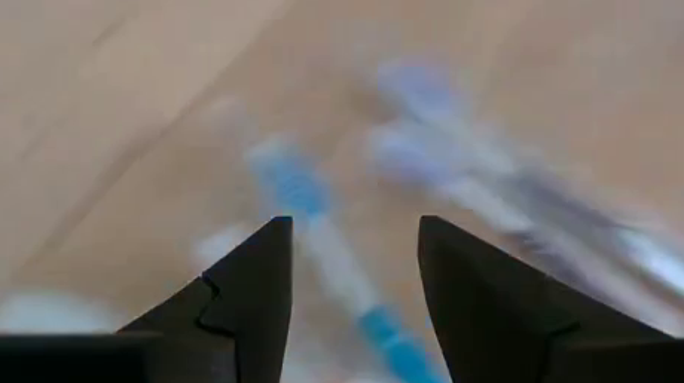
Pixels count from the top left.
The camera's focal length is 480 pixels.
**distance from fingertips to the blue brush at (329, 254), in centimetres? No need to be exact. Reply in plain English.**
The straight-line distance between the gripper tips and the blue brush at (329, 254) is 6 cm.

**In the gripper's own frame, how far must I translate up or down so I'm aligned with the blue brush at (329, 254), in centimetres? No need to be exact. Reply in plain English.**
The TCP, moving up or down in gripper coordinates to center on the blue brush at (329, 254), needs to go 4 cm down.

